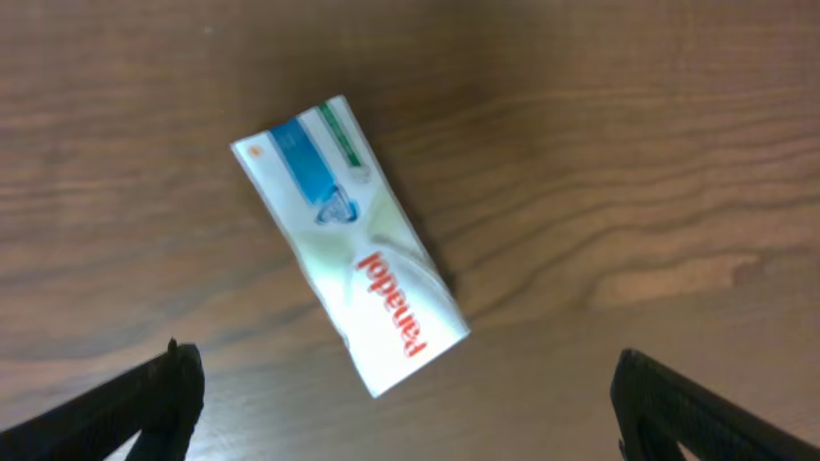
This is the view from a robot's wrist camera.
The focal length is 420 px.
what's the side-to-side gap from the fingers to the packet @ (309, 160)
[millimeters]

left by 40 millimeters

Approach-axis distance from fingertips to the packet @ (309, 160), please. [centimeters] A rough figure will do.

10 centimeters

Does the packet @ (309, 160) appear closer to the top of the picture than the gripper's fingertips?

yes

